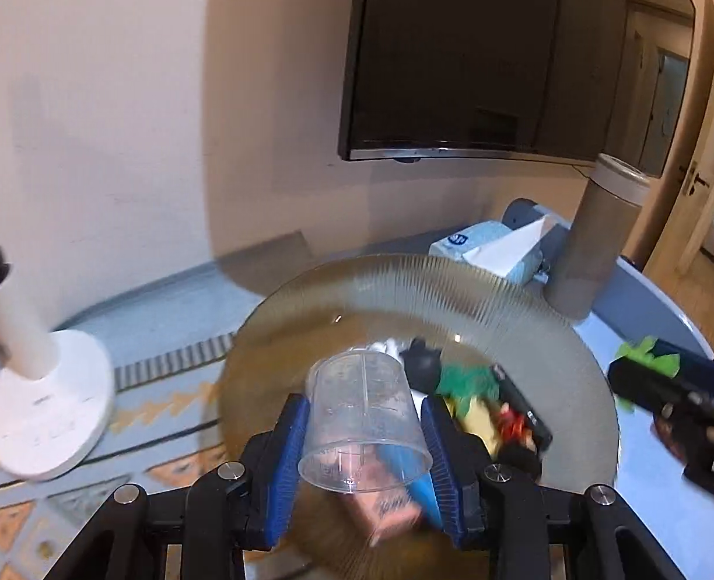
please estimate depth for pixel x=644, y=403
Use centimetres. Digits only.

10.7

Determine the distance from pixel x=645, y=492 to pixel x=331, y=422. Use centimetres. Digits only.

32.7

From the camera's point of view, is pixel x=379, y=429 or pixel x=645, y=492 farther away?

pixel x=645, y=492

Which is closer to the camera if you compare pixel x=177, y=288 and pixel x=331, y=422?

pixel x=331, y=422

